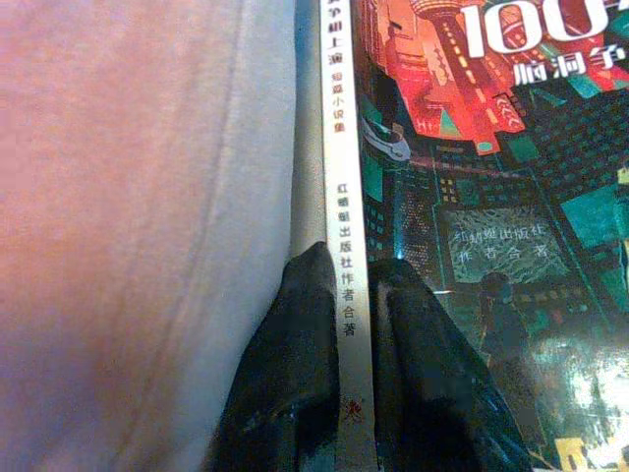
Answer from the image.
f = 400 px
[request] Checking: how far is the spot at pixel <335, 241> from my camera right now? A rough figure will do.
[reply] Approximately 9 cm.
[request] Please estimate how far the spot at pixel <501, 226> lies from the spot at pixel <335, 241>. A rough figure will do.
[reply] Just about 5 cm.
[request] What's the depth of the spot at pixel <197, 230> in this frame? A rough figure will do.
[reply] It's roughly 6 cm from the lens.
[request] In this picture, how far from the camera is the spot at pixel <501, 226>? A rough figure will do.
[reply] It's about 11 cm away.
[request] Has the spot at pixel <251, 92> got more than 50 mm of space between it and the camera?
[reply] Yes.
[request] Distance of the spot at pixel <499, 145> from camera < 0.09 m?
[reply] No.
